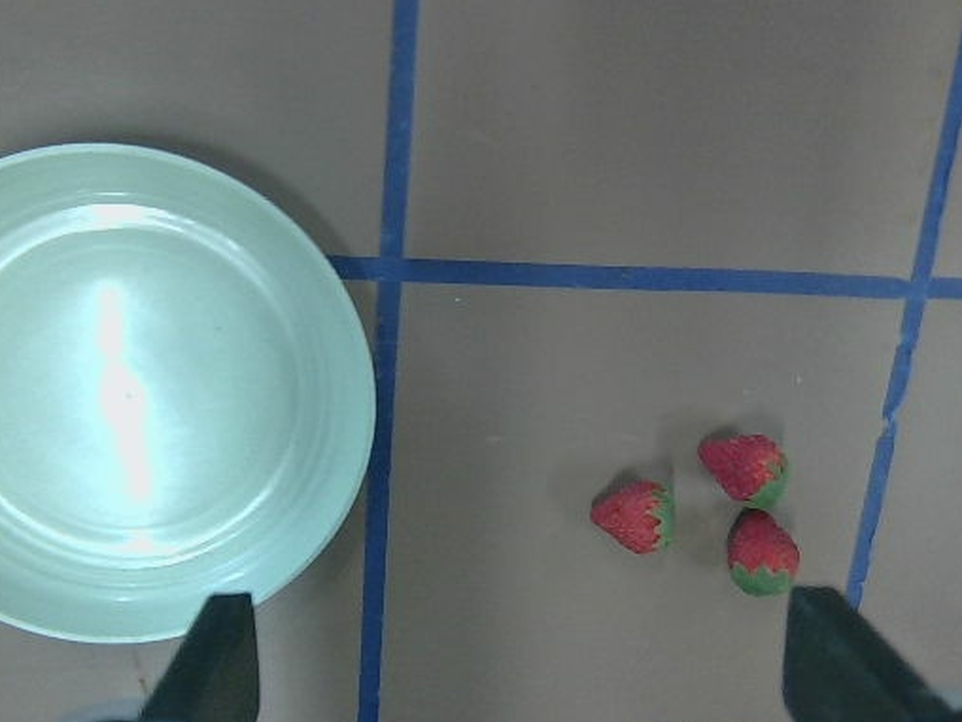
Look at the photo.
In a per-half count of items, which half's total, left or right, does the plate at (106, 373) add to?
left
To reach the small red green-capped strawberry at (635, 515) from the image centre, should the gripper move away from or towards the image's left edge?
away from
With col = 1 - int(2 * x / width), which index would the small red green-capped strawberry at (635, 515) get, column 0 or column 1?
column 0
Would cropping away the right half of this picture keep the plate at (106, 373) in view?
yes
